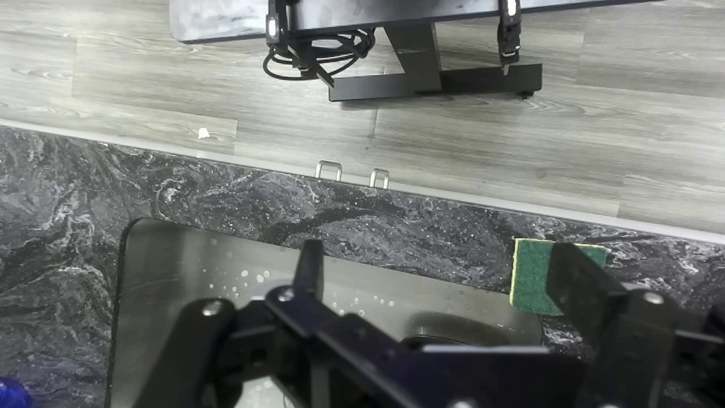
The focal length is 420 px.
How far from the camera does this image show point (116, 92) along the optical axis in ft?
5.31

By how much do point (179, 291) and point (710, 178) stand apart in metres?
1.40

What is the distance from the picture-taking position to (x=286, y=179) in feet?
1.54

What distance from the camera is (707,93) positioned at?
46.20 inches

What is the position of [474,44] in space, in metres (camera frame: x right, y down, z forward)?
(0.348, -0.502, 1.294)

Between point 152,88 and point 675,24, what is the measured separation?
173.3 centimetres

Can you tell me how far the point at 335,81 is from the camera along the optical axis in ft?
4.42

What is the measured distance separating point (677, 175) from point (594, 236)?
3.488ft

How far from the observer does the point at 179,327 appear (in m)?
0.10

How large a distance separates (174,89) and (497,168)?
1.20 meters

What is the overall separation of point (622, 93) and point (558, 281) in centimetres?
132.5

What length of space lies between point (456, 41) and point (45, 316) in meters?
1.23

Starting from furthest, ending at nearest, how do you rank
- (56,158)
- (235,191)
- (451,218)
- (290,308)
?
(56,158) → (235,191) → (451,218) → (290,308)

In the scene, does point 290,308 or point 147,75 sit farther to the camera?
point 147,75

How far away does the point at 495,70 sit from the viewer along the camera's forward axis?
49.64 inches

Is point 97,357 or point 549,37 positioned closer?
point 97,357

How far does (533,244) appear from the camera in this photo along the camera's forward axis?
40.8 cm

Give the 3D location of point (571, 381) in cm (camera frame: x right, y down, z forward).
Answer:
(4.3, 3.6, 8.6)

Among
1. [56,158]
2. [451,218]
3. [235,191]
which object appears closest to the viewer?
[451,218]

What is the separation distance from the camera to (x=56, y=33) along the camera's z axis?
1.68m

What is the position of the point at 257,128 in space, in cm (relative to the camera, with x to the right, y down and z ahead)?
(-37.5, -27.4, 148.5)

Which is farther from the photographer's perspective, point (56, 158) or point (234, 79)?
point (234, 79)

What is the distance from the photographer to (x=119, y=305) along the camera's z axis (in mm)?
553
